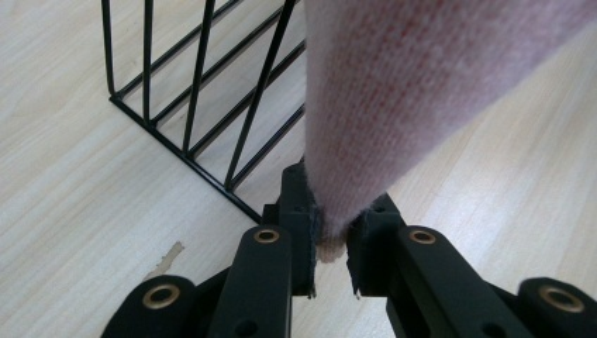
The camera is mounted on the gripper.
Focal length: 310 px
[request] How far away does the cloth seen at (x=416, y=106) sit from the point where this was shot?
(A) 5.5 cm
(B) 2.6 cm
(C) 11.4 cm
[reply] (A) 5.5 cm
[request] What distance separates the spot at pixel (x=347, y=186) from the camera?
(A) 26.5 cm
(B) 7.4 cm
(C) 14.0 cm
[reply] (B) 7.4 cm
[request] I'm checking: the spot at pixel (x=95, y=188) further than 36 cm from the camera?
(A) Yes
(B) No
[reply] (B) No
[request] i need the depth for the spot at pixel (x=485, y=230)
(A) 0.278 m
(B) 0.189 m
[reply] (B) 0.189 m
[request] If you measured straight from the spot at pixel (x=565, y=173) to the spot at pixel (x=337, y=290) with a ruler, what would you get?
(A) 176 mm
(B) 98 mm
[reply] (A) 176 mm
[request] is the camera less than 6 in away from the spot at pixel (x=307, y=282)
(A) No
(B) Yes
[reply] (B) Yes
